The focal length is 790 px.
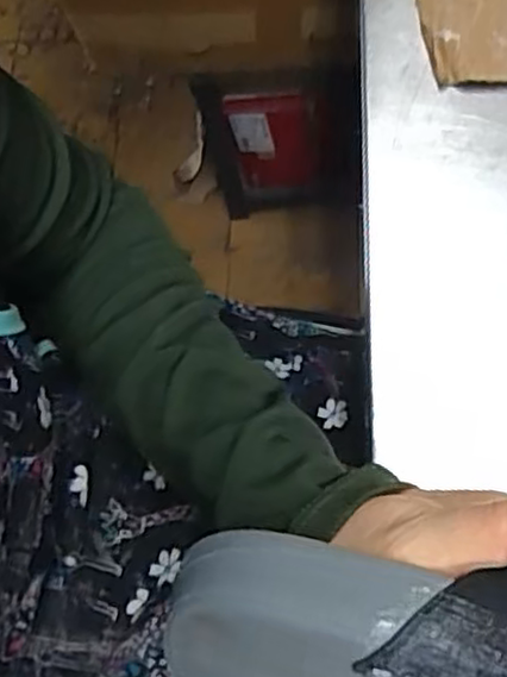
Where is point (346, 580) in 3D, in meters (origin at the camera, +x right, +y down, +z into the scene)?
(0.025, 0.064, 0.217)

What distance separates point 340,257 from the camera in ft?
4.13

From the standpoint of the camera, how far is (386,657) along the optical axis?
0.21m

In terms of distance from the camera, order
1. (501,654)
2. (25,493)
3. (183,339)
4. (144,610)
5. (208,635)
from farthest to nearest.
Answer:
1. (144,610)
2. (183,339)
3. (25,493)
4. (208,635)
5. (501,654)

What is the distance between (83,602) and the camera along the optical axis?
0.37m

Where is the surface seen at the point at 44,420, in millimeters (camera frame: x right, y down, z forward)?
(-74, 29, 288)

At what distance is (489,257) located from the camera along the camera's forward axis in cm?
40.4

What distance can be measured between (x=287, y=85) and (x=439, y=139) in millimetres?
570

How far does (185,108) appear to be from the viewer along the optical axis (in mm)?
1411

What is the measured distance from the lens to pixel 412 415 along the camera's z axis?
393mm

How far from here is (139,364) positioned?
32.7cm

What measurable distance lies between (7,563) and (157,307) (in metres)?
0.12

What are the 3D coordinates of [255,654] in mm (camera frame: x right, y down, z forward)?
(1, 88, 229)

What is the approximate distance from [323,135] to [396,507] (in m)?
0.96

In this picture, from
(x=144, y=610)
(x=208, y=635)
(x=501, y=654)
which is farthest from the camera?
(x=144, y=610)

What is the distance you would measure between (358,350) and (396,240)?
120mm

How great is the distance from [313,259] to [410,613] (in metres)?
1.09

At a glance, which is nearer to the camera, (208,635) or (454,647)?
(454,647)

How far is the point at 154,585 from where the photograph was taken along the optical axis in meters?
0.38

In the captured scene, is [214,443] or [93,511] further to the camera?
[93,511]

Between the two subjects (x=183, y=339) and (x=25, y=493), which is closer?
(x=25, y=493)

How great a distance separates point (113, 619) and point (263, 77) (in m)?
0.71

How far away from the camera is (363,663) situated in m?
0.21
